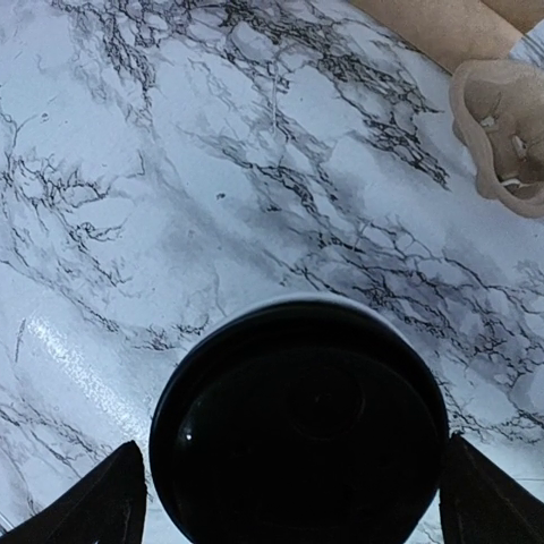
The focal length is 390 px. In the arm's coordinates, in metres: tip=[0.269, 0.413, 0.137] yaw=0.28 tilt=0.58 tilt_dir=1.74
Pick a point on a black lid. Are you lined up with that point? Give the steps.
Black lid: at (299, 425)
Where the gripper would land: (293, 467)
Gap right in the image ≈ 0.001 m
Gap up in the image ≈ 0.013 m
Image right, in the arm's axes = (cos(yaw), sin(yaw)) = (cos(0.28), sin(0.28)) = (0.961, 0.276)
Image up, in the arm's axes = (-sin(yaw), cos(yaw)) = (-0.276, 0.961)
Move = gap right × image right + gap up × image up = 0.001 × (0.961, 0.276) + 0.013 × (-0.276, 0.961) = (-0.003, 0.013) m
New position = tip + move = (0.269, 0.413) + (-0.003, 0.013) = (0.266, 0.426) m
Distance to move = √((-0.003)² + 0.013²) = 0.013 m
Lined up (within 0.02 m)? 0.013 < 0.02, so yes
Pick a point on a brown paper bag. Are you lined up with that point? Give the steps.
Brown paper bag: at (455, 31)
Where the gripper would land: (293, 467)
Gap right in the image ≈ 0.120 m
Gap up in the image ≈ 0.227 m
Image right, in the arm's axes = (cos(yaw), sin(yaw)) = (cos(0.28), sin(0.28)) = (0.961, 0.276)
Image up, in the arm's axes = (-sin(yaw), cos(yaw)) = (-0.276, 0.961)
Move = gap right × image right + gap up × image up = 0.120 × (0.961, 0.276) + 0.227 × (-0.276, 0.961) = (0.053, 0.251) m
New position = tip + move = (0.269, 0.413) + (0.053, 0.251) = (0.322, 0.664) m
Distance to move = √(0.053² + 0.251²) = 0.257 m
Lined up (within 0.02 m)? 0.257 ≥ 0.02, so no
